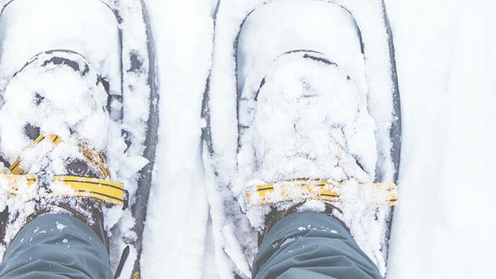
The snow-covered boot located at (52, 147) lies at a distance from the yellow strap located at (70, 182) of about 5.9 centimetres.
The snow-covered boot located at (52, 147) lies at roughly 72.6 centimetres from the camera.
